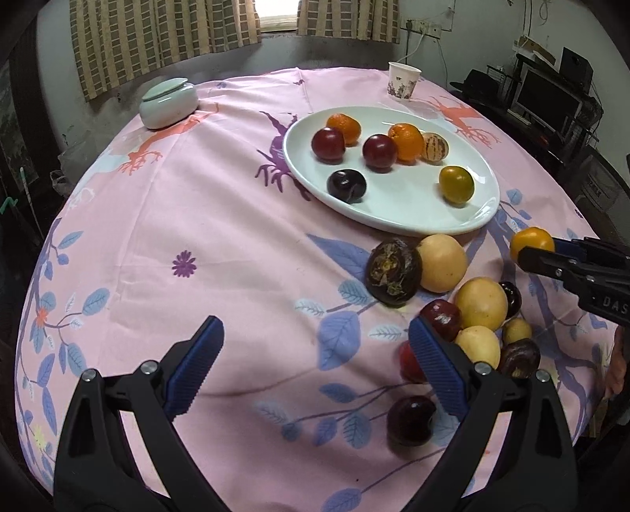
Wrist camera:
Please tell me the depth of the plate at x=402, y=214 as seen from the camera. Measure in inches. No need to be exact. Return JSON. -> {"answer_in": 9}
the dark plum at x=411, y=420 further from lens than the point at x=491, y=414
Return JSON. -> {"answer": true}
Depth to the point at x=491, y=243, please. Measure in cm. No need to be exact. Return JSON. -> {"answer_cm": 20}
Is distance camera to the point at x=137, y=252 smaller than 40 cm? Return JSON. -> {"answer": true}
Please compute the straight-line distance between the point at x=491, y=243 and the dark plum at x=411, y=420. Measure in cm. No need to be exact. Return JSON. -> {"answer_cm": 19}
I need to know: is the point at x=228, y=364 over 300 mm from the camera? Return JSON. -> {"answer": false}
